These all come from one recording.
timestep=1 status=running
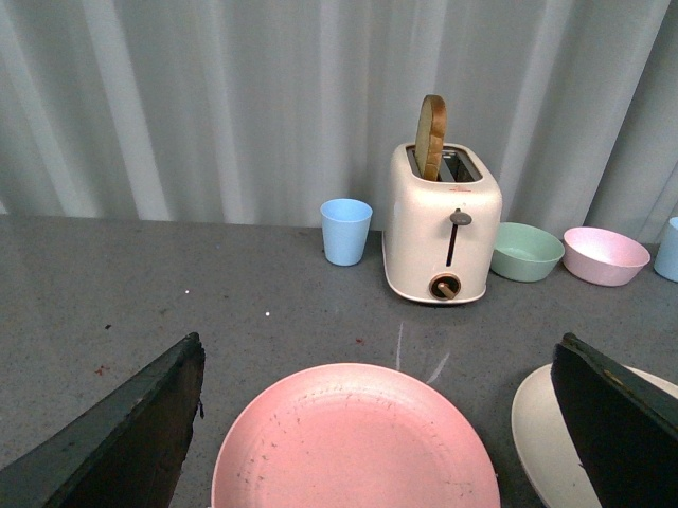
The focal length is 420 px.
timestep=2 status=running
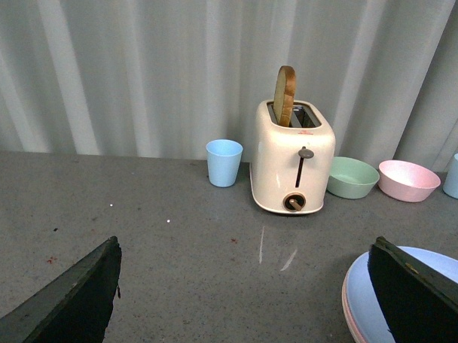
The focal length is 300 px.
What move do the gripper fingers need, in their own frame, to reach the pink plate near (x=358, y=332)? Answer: You'd move 15.4 cm right, 24.8 cm down and 13.4 cm forward.
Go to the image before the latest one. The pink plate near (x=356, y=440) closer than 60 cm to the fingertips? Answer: Yes
